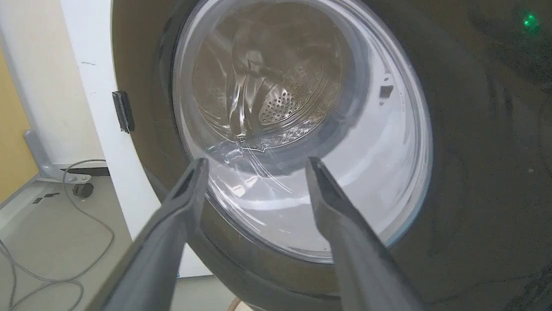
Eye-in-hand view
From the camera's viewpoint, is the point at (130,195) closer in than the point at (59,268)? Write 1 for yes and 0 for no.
1
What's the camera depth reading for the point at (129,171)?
0.435 m
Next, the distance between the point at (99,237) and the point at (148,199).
0.437 m
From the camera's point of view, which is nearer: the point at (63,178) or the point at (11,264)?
The point at (11,264)
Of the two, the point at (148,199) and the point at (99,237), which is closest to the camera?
The point at (148,199)
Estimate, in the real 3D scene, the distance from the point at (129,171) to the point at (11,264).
0.603 m
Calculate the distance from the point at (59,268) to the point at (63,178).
0.421 m
